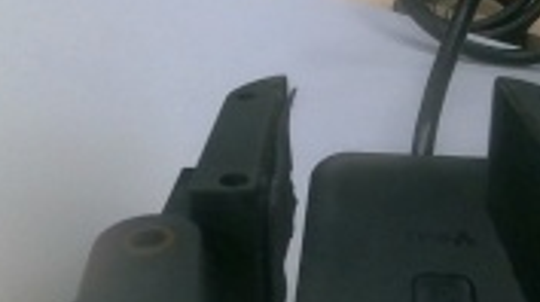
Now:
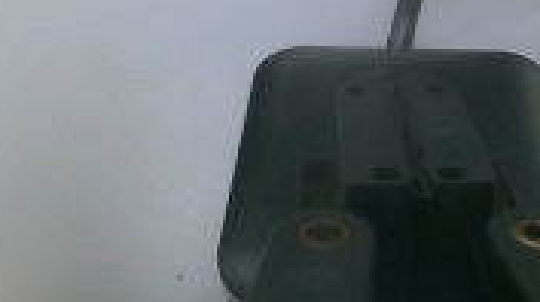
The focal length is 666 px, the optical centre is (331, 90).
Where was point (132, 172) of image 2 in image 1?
hidden
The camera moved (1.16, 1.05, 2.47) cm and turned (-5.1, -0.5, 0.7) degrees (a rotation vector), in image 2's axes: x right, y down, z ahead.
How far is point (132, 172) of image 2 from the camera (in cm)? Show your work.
Match in image 1: hidden, so can't triangulate
Estimated depth: about 18.7 cm
